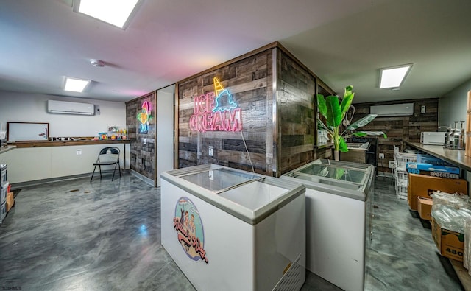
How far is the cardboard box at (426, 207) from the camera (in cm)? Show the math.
Endpoints: (425, 198), (423, 219)
True size ~ 31.2 cm
Size in pixels = sqrt((425 - 423)**2 + (219 - 198)**2) = 21 px
Focal length ~ 180 px
Depth = focal length * true size / size in pixels = 180 * 31.2 / 21 = 267.4 cm
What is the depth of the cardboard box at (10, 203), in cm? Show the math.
Endpoints: (8, 192), (8, 212)
True size ~ 31.9 cm
Size in pixels = 212 - 192 = 20 px
Depth = focal length * true size / size in pixels = 180 * 31.9 / 20 = 287.1 cm
